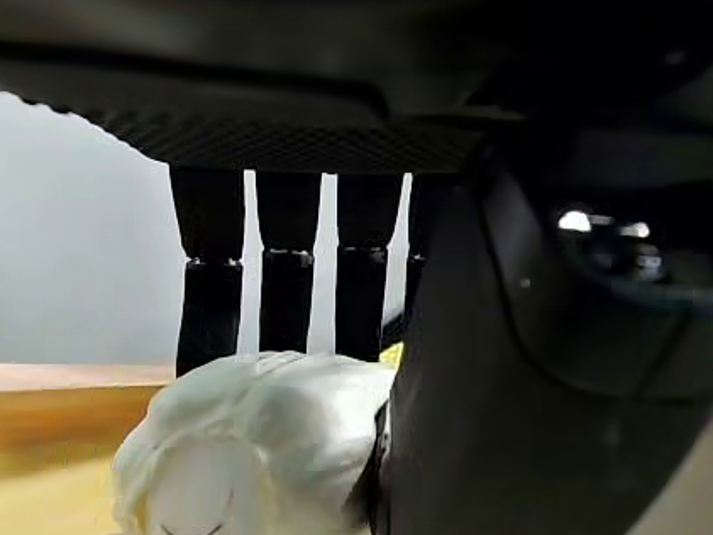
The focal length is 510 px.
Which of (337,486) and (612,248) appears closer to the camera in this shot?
(612,248)

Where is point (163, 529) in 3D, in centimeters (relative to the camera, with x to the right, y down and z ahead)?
(-3.6, 4.8, 9.1)

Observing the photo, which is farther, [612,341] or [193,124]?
[193,124]

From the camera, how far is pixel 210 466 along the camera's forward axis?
9.2cm

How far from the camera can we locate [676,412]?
1.88 inches

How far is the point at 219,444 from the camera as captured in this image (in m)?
0.09

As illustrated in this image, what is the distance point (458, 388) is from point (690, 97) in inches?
1.37

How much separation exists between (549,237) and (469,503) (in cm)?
3.5

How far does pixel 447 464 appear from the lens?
5.9 cm

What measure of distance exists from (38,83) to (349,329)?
10.5 cm

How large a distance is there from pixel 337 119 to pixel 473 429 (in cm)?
4.0

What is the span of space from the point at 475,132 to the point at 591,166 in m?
0.02

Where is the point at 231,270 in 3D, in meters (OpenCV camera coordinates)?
(-0.035, 0.001, 0.144)

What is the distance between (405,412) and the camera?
68 mm

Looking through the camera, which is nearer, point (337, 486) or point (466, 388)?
point (466, 388)

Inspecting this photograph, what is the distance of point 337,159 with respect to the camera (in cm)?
8.6

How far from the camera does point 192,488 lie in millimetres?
92

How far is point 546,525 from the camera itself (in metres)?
0.06

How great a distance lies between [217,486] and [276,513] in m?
0.01

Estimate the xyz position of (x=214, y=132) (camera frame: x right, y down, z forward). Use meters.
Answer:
(-0.021, -0.020, 0.077)

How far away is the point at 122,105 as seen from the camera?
66 mm
